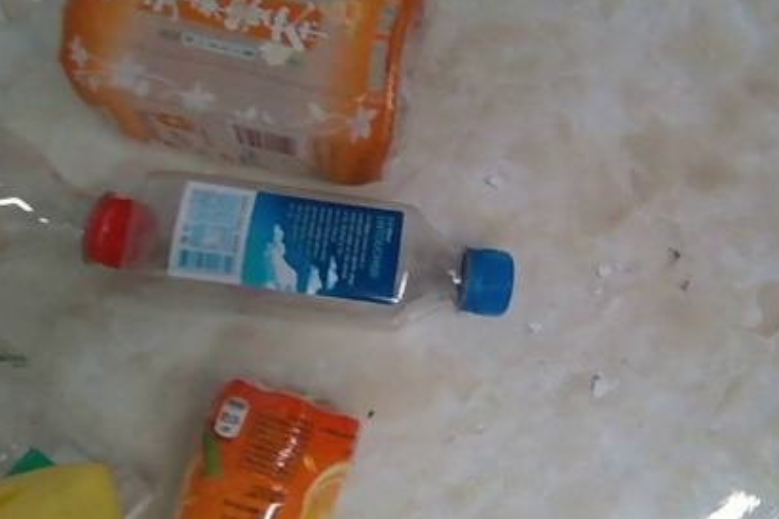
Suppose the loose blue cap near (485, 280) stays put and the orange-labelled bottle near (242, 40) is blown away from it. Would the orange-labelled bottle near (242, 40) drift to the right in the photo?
No

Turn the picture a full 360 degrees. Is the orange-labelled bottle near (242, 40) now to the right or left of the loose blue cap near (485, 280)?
Left

